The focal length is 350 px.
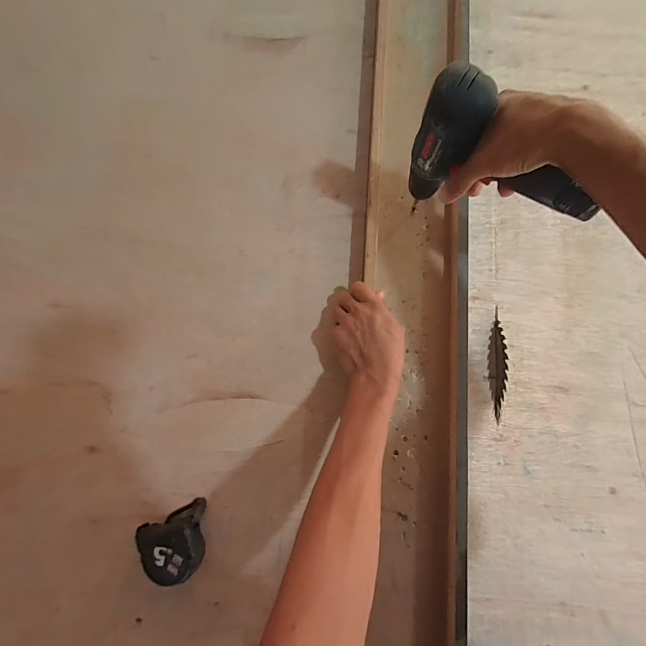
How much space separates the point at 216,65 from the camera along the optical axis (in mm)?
560

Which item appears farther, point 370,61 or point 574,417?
point 370,61

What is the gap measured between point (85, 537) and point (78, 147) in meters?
0.530

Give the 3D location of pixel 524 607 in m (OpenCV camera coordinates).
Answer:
(0.256, 0.360, 0.449)

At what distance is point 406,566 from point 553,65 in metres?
0.768

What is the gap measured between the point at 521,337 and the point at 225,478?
45.4 centimetres

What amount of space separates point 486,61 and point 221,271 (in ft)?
1.778

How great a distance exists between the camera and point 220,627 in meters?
0.446

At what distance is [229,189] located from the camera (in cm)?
52.0

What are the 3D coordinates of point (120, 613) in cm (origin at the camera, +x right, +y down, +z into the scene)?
(-25.4, 36.4, 44.5)

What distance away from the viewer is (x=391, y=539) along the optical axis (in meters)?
0.456

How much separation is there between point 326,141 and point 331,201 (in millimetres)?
100

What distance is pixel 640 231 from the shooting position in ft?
0.827

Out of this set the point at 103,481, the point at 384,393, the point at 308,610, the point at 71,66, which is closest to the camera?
the point at 308,610

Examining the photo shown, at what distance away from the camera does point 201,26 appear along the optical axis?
571 millimetres

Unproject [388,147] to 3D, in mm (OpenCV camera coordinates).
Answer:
(97, -259, 525)

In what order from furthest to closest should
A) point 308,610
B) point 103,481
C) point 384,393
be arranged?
point 103,481 > point 384,393 > point 308,610

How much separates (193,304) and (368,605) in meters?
0.393

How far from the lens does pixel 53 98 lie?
1.701 ft

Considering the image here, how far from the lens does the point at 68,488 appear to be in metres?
0.475

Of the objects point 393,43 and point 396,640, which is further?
point 393,43

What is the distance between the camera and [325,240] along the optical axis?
20.62 inches

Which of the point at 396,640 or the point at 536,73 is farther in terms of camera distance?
the point at 536,73
